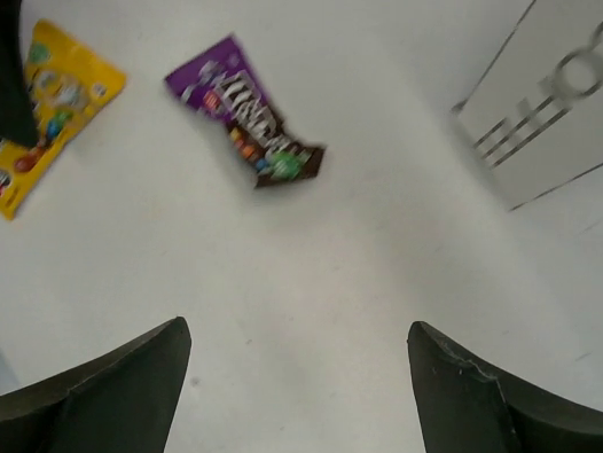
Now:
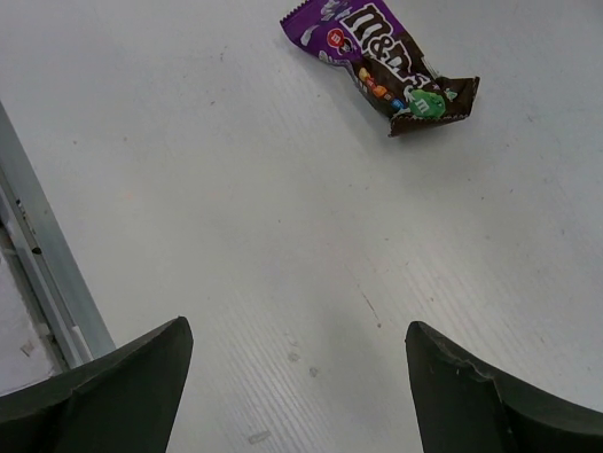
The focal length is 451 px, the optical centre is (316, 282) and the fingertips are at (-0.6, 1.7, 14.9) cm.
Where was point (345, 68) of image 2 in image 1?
[219, 125]
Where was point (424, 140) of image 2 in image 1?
[283, 192]
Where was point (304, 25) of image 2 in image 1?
[184, 83]
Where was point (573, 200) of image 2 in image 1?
[399, 241]
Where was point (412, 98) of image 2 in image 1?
[273, 158]
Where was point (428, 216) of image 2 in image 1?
[288, 252]
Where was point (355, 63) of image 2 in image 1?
[228, 123]
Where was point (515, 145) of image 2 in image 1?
[355, 197]
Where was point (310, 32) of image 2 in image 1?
[190, 91]
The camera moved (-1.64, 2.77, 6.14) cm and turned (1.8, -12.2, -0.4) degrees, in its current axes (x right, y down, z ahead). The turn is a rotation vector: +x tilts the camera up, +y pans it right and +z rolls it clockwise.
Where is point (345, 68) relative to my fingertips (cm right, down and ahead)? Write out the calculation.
In image 1: (219, 125)
Lens distortion: small
Without the rotation = (219, 125) rotated by (-1.8, 12.2, 0.4) degrees = (318, 144)
Shift in y = 144 - 68 = 76 px
Pixels from centre = 144 - 282 = -138 px
Depth = (focal length · move down - pixels from centre · move ahead) / shift = (451 · 2.77 - (-138) · 6.14) / 76 = (1249.27 - (-847.32)) / 76 = 2096.59 / 76 = 27.6 cm
Right of the camera = (x - centre x) · depth / focal length = (345 - 316) · 27.6 / 451 = 1.8 cm
Down from the camera = (y - centre y) · depth / focal length = (68 - 282) · 27.6 / 451 = -13.1 cm
Offset = (right, down, depth) - fingertips = (1.8, -13.1, 27.6) - (-0.6, 1.7, 14.9) = (2.4, -14.8, 12.7) cm
Would the fingertips close on that exact spot? no
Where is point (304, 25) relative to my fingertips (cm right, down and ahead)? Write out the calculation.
In image 1: (184, 83)
Lens distortion: small
Without the rotation = (184, 83) rotated by (-1.8, 12.2, 0.4) degrees = (286, 106)
Shift in y = 106 - 25 = 81 px
Pixels from centre = 106 - 282 = -176 px
Depth = (focal length · move down - pixels from centre · move ahead) / shift = (451 · 2.77 - (-176) · 6.14) / 81 = (1249.27 - (-1080.64)) / 81 = 2329.91 / 81 = 28.8 cm
Right of the camera ≈ -0.8 cm
Down from the camera ≈ -16.6 cm
Offset = (right, down, depth) - fingertips = (-0.8, -16.6, 28.8) - (-0.6, 1.7, 14.9) = (-0.2, -18.3, 13.9) cm
Would the fingertips close on that exact spot? no
